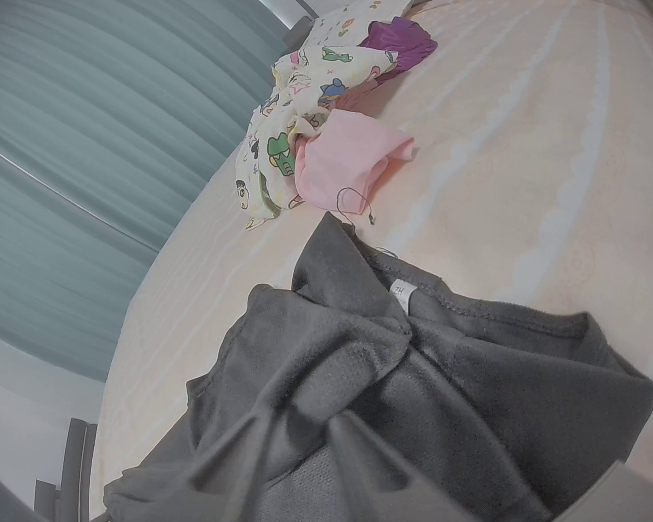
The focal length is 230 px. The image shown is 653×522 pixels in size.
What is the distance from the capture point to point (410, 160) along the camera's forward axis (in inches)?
7.02

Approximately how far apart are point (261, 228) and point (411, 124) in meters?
0.208

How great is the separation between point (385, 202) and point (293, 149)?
0.121 metres

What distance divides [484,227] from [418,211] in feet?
0.148

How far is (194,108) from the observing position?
1089 mm

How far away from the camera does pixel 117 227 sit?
1.090m

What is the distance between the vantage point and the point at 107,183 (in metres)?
0.967

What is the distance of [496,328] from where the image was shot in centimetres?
8.5

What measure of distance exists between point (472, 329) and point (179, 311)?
1.304 ft

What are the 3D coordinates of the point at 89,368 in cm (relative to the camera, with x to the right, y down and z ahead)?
(-210.1, 90.6, 121.9)

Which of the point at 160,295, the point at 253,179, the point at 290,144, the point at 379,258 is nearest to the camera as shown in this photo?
the point at 379,258

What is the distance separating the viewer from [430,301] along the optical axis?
105mm

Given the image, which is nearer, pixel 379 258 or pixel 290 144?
pixel 379 258

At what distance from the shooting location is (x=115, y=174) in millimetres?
977

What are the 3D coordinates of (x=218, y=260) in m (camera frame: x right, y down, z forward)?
(-0.164, -0.003, 0.324)

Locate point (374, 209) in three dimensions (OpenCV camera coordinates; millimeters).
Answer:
(38, -40, 176)

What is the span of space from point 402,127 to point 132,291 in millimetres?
1842

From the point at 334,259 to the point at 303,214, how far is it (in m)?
0.126

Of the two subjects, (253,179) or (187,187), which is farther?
(187,187)

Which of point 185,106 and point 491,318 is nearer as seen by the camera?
point 491,318

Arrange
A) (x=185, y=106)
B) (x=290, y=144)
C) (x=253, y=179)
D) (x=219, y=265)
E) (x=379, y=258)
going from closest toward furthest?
(x=379, y=258) → (x=290, y=144) → (x=253, y=179) → (x=219, y=265) → (x=185, y=106)

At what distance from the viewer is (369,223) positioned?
0.566 ft

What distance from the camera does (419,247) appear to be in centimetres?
13.6
